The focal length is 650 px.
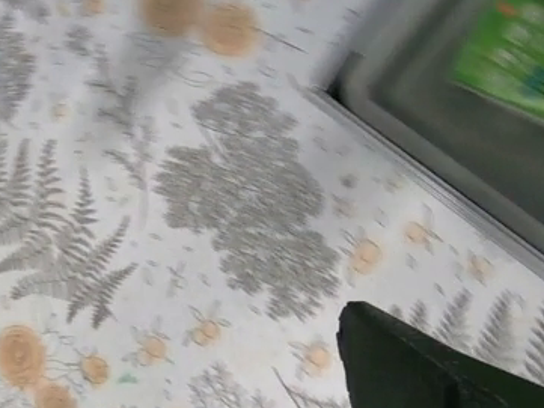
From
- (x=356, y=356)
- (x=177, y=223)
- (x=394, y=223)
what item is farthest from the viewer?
(x=177, y=223)

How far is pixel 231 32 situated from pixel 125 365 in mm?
200

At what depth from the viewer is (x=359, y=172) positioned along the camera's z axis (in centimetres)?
34.3

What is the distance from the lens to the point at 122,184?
379 millimetres

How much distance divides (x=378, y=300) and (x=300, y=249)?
0.154 ft

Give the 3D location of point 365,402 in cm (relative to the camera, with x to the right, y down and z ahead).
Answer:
(1.8, 4.0, 13.5)

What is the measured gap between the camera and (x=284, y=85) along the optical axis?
0.354 metres

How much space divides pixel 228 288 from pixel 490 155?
0.163m

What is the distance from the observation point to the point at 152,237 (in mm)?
373

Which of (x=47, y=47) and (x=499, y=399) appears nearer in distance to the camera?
(x=499, y=399)

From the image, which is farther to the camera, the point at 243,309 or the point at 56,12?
the point at 56,12

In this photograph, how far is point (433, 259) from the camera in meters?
0.332

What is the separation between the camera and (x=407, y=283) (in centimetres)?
33.5

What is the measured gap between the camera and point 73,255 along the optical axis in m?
0.387

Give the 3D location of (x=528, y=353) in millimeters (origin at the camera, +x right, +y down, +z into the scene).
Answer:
(115, 69, 320)

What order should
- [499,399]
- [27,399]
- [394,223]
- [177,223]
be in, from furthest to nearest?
1. [27,399]
2. [177,223]
3. [394,223]
4. [499,399]

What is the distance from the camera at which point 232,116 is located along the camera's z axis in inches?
14.25

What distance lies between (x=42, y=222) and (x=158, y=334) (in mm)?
105

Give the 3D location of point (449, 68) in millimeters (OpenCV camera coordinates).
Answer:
(63, -49, 253)

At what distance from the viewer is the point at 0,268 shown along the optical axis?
402 mm

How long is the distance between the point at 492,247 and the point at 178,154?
6.62 inches

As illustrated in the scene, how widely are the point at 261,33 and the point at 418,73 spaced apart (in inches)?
4.95

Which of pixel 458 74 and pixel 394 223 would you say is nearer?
pixel 458 74
